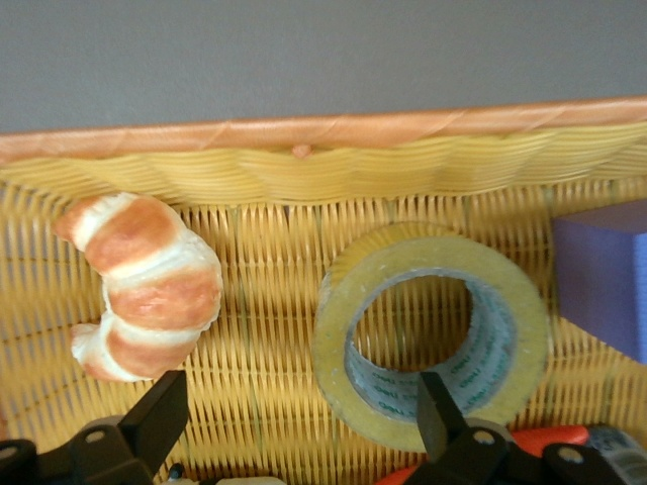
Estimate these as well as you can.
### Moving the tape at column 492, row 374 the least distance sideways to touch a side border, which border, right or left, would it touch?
right

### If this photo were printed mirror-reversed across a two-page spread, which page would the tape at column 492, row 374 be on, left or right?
left

